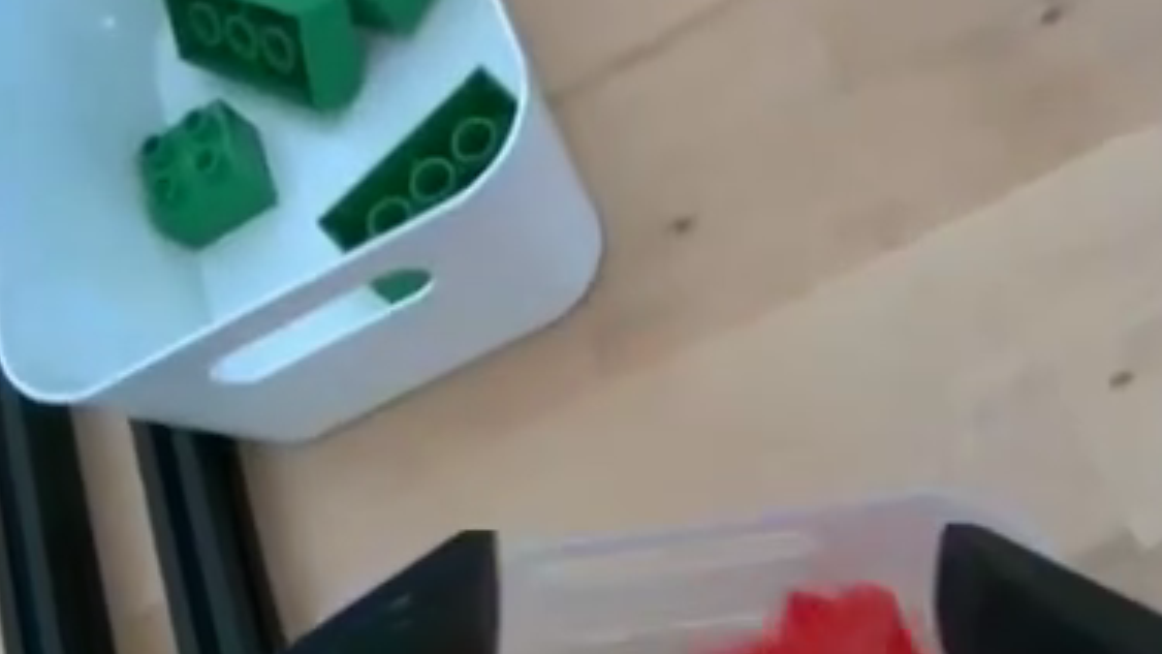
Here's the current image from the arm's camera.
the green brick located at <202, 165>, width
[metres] 0.042 m.
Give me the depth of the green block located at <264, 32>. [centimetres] 31.7 cm.
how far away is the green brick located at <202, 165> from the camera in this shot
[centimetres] 31.3 cm.
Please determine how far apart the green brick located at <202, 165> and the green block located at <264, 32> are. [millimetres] 47 mm.
